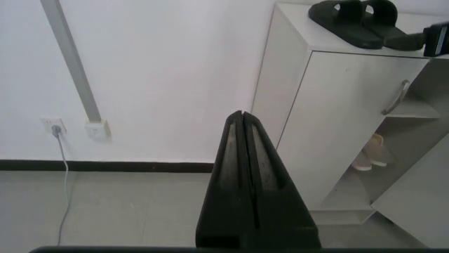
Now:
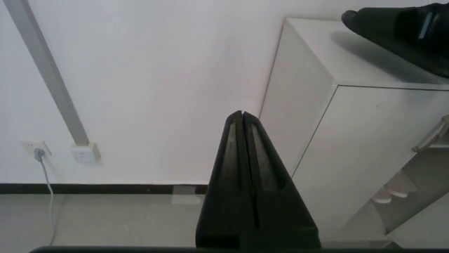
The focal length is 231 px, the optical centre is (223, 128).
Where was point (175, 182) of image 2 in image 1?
[179, 160]
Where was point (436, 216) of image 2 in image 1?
[411, 182]
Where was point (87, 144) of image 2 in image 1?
[99, 121]
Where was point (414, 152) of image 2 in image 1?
[383, 115]
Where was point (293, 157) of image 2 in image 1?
[281, 120]
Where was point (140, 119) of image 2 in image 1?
[148, 98]
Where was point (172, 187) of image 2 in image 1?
[176, 165]
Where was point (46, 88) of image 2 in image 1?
[66, 68]
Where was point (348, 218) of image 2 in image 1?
[333, 184]
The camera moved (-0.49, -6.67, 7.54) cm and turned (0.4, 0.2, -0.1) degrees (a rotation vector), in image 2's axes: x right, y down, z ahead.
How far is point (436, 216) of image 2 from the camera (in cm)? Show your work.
Match in image 1: (411, 182)
Lens distortion: small
Corrected for the turn = (411, 182) rotated by (-0.4, -0.2, 0.1) degrees = (410, 184)
Disparity in y = 184 − 216 = -32 px
Pixels from centre = 184 − 128 = 56 px
Depth = (focal length × move down − pixels from centre × move ahead) / disparity = (231 × (-6.67) − 56 × 7.54) / (-32) = (-1540.77 − 422.24) / (-32) = -1963.01 / (-32) = 61.3 cm
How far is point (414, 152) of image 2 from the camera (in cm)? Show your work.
Match in image 1: (383, 115)
Lens distortion: small
Corrected for the turn = (383, 115) rotated by (-0.4, -0.2, 0.1) degrees = (382, 117)
Disparity in y = 117 − 152 = -35 px
Pixels from centre = 117 − 128 = -11 px
Depth = (focal length × move down − pixels from centre × move ahead) / disparity = (231 × (-6.67) − (-11) × 7.54) / (-35) = (-1540.77 − (-82.94)) / (-35) = -1457.83 / (-35) = 41.7 cm
